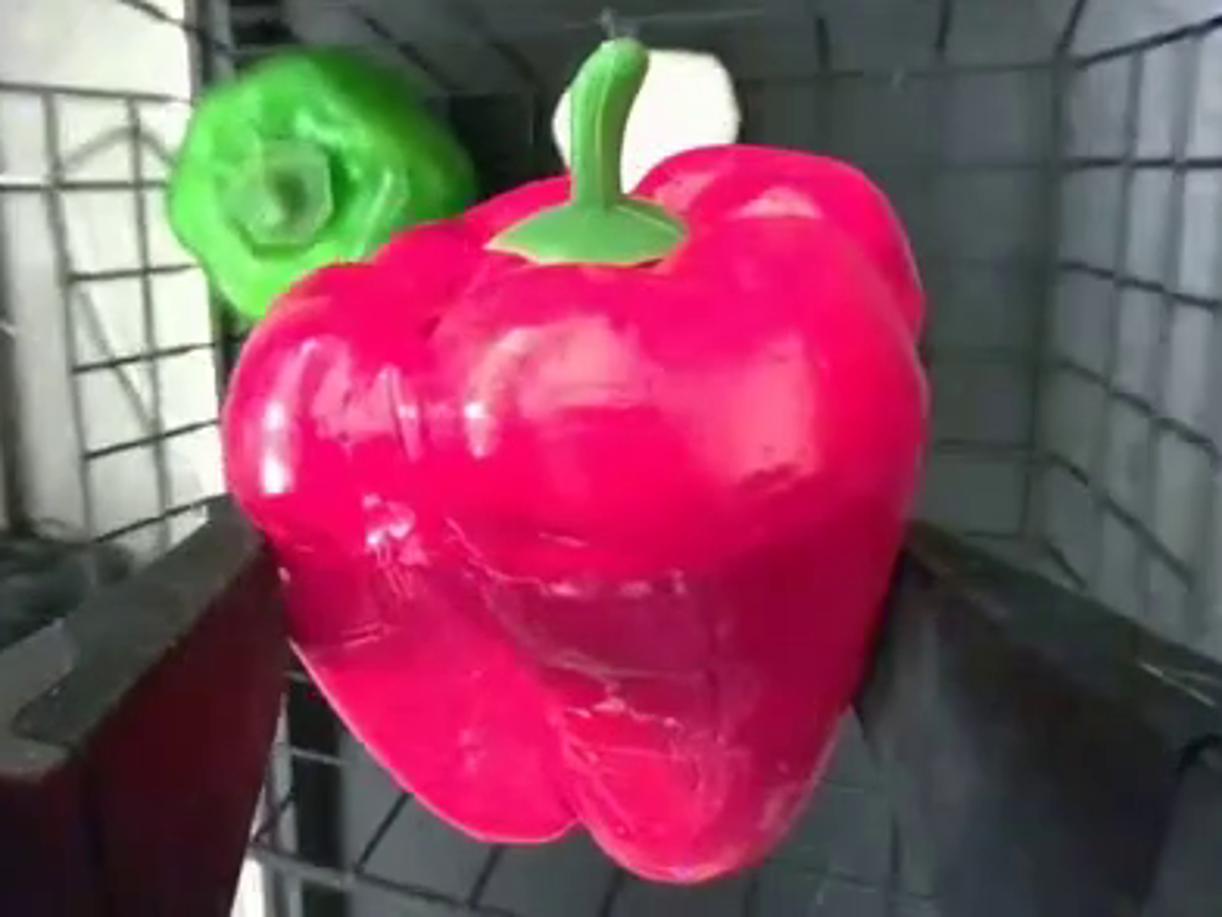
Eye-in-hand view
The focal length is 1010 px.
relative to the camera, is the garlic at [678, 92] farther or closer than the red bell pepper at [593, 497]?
farther
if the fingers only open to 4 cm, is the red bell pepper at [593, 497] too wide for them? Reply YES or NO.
YES
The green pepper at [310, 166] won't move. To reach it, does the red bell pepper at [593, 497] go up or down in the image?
up
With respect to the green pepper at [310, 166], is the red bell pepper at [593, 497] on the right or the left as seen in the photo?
right
